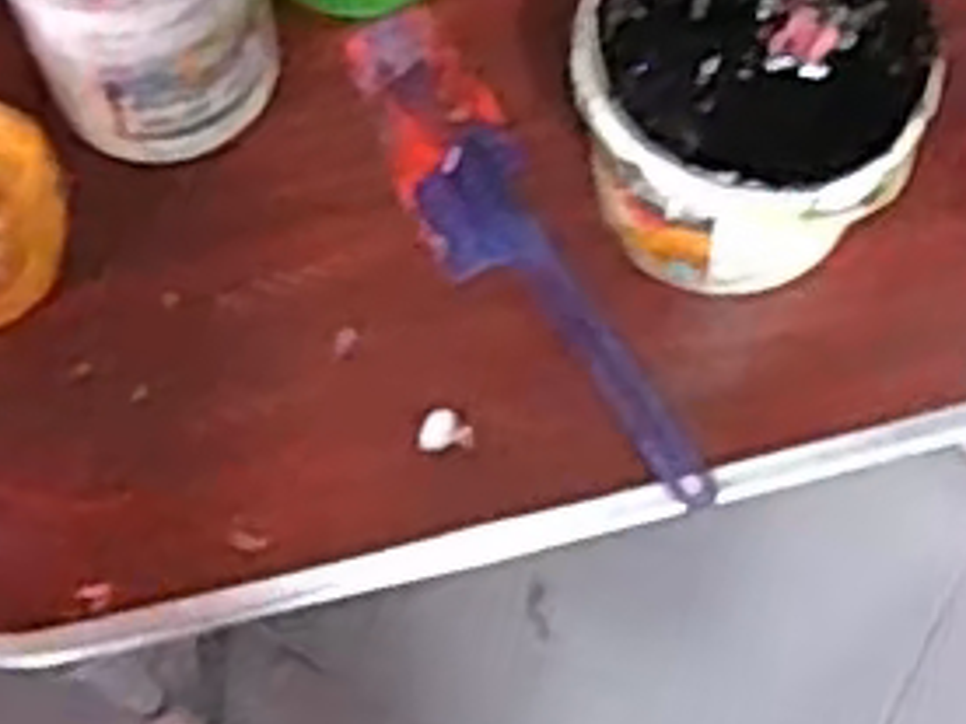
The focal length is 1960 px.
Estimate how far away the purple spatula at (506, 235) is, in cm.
79.2
